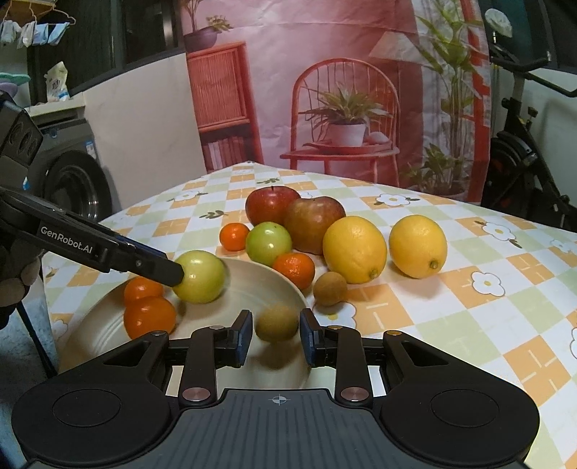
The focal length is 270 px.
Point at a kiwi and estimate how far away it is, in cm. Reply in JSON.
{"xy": [329, 290], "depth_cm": 20.9}
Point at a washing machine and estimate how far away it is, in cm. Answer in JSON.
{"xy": [67, 175], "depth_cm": 94.9}
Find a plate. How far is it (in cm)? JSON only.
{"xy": [255, 287], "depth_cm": 23.2}
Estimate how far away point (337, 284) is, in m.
0.21
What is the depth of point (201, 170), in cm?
121.0
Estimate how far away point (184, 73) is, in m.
0.98
